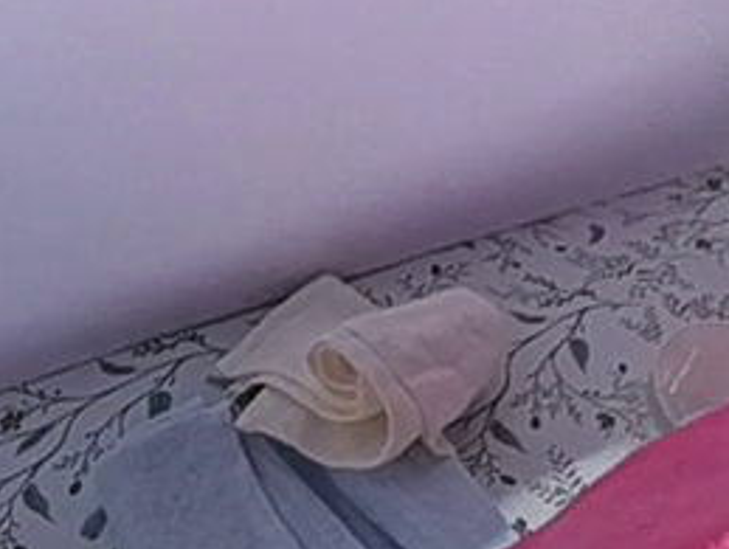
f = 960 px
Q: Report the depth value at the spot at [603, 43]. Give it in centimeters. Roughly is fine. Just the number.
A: 67
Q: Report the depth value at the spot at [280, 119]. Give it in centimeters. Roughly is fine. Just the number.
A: 57
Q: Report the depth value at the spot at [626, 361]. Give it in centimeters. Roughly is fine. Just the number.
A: 64
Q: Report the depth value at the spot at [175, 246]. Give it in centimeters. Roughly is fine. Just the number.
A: 59
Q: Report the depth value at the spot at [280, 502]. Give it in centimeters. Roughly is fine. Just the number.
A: 51
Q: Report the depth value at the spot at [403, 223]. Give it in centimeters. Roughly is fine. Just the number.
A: 68
